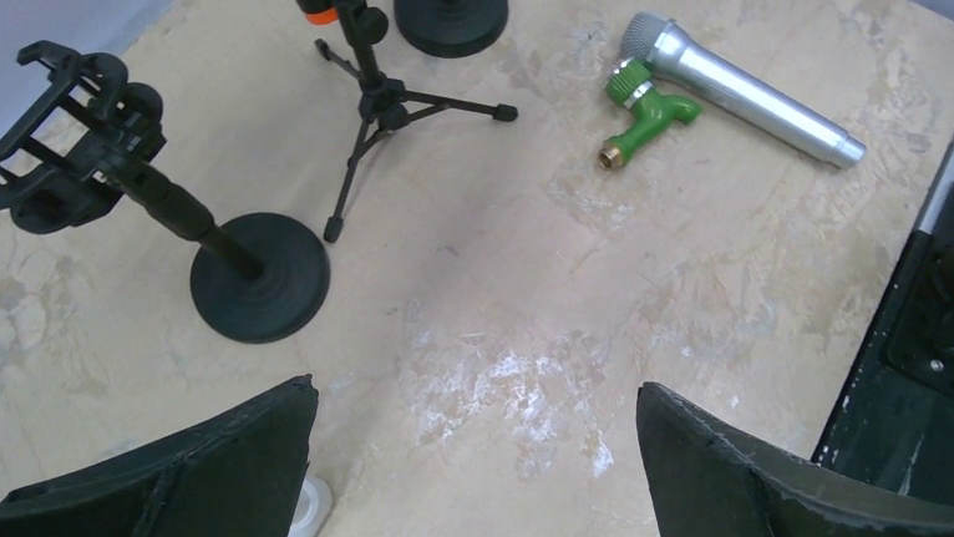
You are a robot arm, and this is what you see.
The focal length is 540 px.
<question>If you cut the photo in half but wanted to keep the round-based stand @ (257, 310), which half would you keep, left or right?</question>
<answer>left</answer>
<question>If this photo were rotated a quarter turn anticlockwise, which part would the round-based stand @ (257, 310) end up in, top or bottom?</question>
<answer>bottom</answer>
